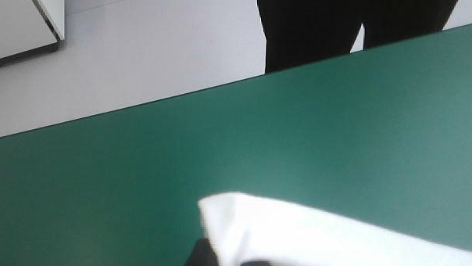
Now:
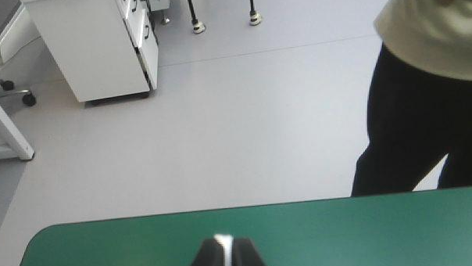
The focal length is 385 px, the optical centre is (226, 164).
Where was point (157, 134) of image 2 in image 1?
[71, 88]
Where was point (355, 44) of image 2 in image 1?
out of view
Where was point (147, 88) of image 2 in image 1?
[53, 39]
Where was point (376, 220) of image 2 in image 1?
[215, 109]
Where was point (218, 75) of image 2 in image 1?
[134, 16]
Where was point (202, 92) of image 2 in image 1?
[117, 37]
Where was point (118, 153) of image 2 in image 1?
[29, 115]
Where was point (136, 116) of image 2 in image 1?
[46, 72]
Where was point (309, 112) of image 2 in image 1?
[233, 44]
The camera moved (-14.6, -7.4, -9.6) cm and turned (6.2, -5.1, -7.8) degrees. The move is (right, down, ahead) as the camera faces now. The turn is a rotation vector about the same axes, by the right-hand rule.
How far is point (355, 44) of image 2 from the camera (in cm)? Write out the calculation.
Match in image 1: out of view, so can't triangulate
Estimated depth ≈ 210.1 cm
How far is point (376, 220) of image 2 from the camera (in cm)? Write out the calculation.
Match in image 1: (215, 109)
Lens distortion: small
Corrected for the turn = (215, 109) rotated by (-6.2, 5.1, 7.8) degrees = (254, 152)
Disparity in x = 254 - 376 = -122 px
Pixels from centre = 254 - 226 = 28 px
Depth = (focal length × move right - pixels from centre × move ahead) / disparity = (385 × (-14.6) - 28 × (-9.6)) / (-122) = (-5621 - (-268.8)) / (-122) = -5352.2 / (-122) = 43.9 cm
